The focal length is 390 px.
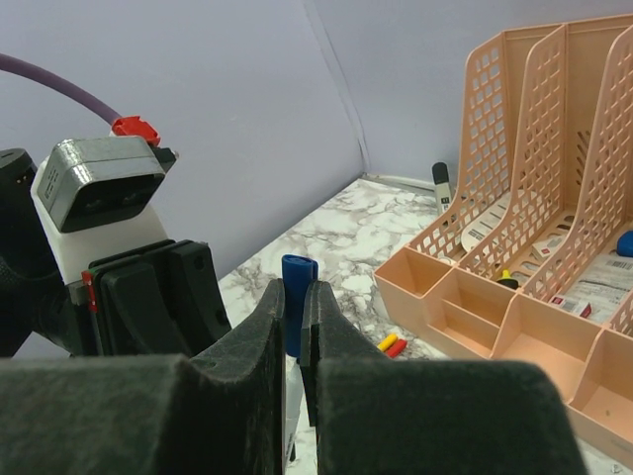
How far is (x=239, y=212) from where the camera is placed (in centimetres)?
80.1

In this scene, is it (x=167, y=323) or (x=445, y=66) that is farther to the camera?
(x=445, y=66)

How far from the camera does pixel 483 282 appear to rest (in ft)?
1.42

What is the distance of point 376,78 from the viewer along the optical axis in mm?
756

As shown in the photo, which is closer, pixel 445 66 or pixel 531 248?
pixel 531 248

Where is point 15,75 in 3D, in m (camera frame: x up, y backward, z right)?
(0.228, -0.536, -0.422)

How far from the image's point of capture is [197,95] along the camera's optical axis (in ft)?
2.26

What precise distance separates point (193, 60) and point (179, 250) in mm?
577

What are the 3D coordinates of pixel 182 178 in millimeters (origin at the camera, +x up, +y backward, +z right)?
(112, -716, -250)

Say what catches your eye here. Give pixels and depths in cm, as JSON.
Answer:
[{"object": "blue cap", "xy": [295, 272], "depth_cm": 14.0}, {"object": "yellow cap", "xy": [387, 342], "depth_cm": 50.7}]

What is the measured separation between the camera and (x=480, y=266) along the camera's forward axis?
1.637 ft

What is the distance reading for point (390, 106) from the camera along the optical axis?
2.534 ft

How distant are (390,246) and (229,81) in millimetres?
420

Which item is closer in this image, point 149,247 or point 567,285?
point 149,247

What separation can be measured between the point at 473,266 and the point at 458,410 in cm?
49.0

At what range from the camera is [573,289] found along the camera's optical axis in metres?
0.47

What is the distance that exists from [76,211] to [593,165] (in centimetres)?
47.8

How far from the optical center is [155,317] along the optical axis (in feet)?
0.61
